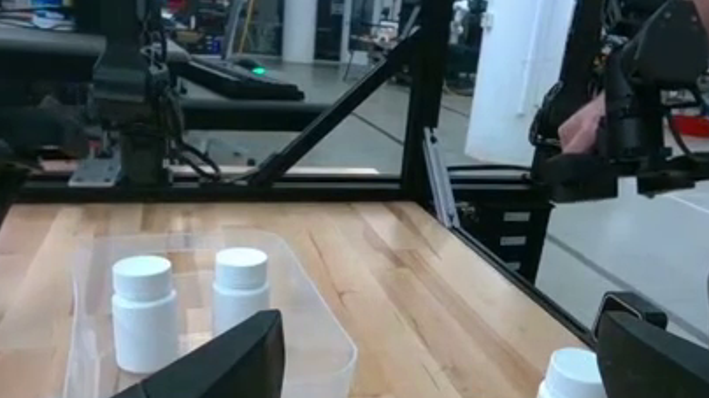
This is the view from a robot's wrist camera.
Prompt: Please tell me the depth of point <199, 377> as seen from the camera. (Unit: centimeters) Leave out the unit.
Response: 7.6

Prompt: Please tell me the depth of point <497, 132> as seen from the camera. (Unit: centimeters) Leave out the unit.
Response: 311.7

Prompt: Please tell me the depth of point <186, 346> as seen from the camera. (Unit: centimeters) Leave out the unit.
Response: 34.8

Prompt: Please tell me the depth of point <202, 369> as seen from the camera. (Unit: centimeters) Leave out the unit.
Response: 7.9

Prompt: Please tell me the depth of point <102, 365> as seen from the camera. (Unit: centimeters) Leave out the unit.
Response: 32.4

